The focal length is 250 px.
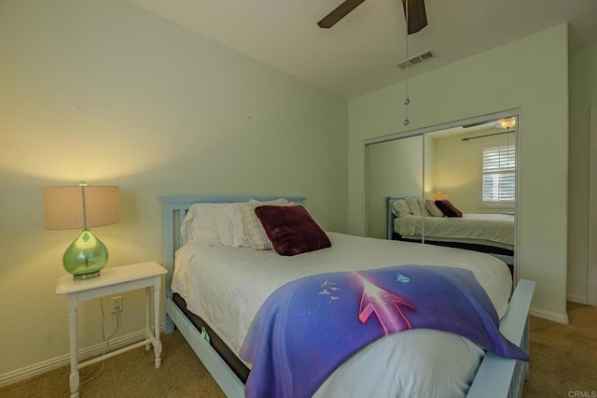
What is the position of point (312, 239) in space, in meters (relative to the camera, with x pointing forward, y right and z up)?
(1.77, 0.10, -0.29)

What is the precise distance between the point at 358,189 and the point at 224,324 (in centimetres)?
288

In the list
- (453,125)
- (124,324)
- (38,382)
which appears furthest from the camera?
(453,125)

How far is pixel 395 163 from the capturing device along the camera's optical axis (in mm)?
3373

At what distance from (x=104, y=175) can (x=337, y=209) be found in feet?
8.90

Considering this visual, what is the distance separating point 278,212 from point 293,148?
1.38 m

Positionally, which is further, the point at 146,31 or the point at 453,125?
the point at 453,125

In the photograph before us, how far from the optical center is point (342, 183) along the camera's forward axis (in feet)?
12.3

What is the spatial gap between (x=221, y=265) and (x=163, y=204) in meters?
0.97

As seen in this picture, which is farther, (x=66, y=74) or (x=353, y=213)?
(x=353, y=213)

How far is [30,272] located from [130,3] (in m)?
2.02

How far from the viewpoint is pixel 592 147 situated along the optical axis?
2.51m

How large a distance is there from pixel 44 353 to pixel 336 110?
12.3 ft

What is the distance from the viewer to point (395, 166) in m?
3.37

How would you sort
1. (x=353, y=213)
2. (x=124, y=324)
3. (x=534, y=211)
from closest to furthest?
(x=124, y=324) → (x=534, y=211) → (x=353, y=213)

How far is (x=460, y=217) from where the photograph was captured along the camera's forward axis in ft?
9.37

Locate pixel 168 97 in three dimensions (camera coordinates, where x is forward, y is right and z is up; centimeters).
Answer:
(209, -109, 85)

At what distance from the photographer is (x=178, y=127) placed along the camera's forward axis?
2.14m

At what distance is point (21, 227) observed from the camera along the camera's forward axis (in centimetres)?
153

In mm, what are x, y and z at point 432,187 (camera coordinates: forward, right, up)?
(3045, 1630, 142)

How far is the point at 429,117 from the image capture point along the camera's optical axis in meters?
2.96

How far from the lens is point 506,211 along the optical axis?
2527 millimetres

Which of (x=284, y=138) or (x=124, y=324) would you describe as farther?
(x=284, y=138)
